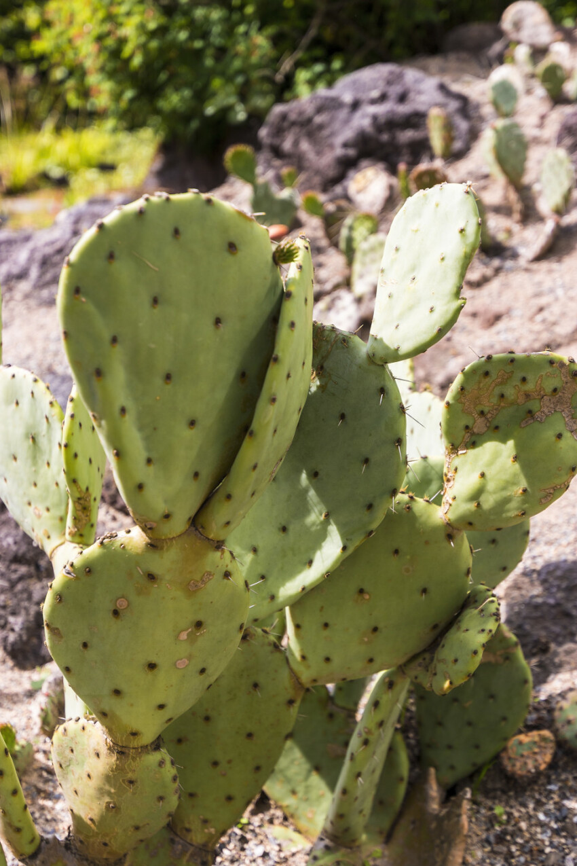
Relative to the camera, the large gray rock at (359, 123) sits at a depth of 274 cm.
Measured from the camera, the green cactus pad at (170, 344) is 108 cm away.
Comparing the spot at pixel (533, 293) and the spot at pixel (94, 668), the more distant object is the spot at pixel (533, 293).
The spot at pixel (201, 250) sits 108 cm from the camera.
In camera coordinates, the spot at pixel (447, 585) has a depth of 127 cm.
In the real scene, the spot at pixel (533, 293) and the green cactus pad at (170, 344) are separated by 121 cm, point to point.
